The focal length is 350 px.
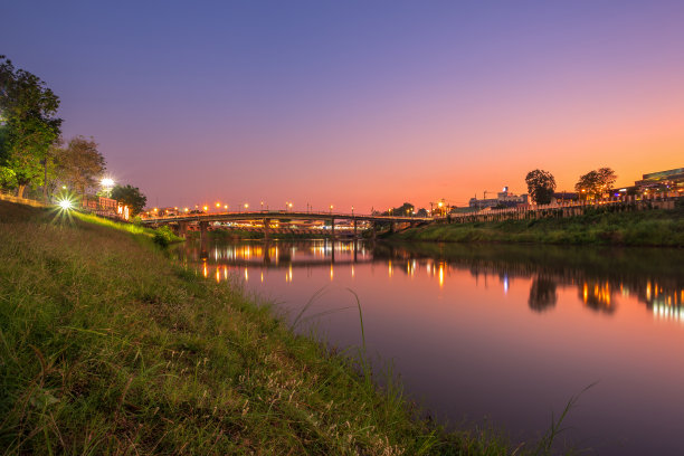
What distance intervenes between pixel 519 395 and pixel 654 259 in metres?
32.8

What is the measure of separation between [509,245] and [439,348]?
58.4 m

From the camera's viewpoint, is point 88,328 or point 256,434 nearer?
point 256,434

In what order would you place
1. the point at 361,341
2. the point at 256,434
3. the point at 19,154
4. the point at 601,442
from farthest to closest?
the point at 19,154 → the point at 361,341 → the point at 601,442 → the point at 256,434

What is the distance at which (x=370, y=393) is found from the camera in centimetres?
541

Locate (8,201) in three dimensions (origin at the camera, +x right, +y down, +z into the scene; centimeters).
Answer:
(-2754, -217, 2852)

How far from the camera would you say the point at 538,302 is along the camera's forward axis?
1540cm

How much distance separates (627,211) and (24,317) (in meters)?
77.0

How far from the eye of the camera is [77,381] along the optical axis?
3.07 metres

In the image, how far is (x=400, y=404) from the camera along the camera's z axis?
530 centimetres

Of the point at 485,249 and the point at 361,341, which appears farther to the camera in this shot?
the point at 485,249

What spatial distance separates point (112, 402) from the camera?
2965 millimetres

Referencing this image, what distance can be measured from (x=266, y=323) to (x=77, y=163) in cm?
5389

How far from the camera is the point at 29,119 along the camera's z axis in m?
26.1

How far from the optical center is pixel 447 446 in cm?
448

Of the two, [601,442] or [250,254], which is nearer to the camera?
[601,442]

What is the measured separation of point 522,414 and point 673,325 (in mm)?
9444

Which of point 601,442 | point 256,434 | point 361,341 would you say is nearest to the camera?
point 256,434

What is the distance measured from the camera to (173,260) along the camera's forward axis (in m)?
17.4

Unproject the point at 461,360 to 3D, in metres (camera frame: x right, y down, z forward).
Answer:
(2.93, 3.26, 8.49)

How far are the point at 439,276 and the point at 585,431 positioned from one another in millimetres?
19617

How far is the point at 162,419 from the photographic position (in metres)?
2.91

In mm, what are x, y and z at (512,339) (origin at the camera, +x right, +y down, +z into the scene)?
(5104, 3330, 10344)
